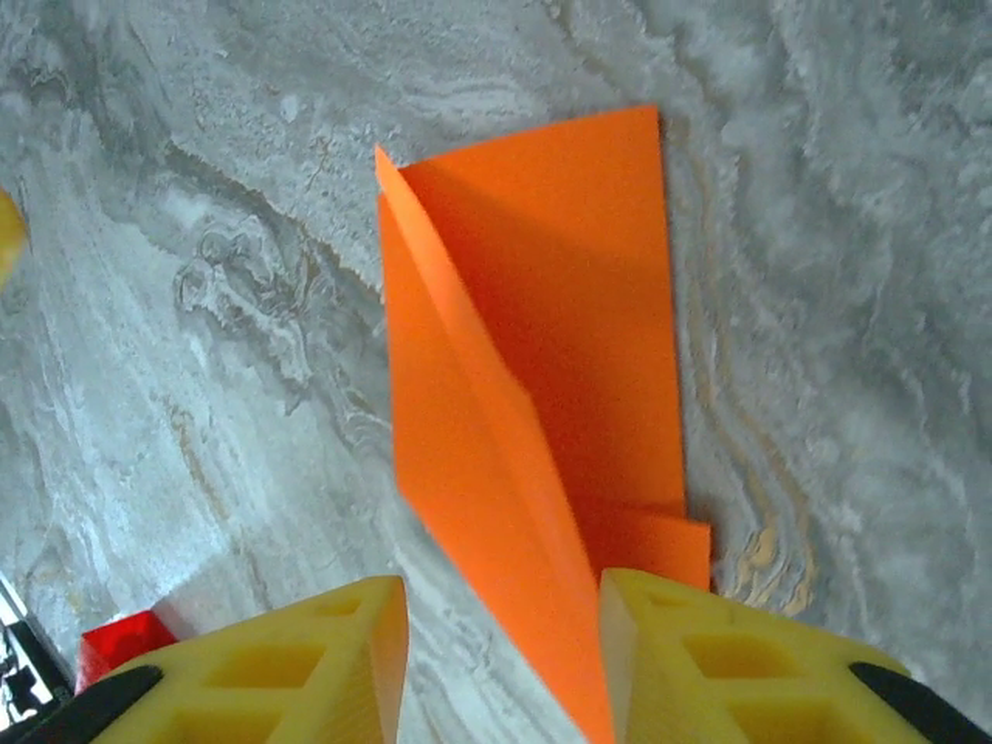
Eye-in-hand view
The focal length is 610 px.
measured fingertip distance to the orange paper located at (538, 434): 7 centimetres
alignment offset from the gripper's centerline to the red block: left: 19 centimetres, then down: 17 centimetres
the red block offset from fingertips along pointing direction: 14 centimetres
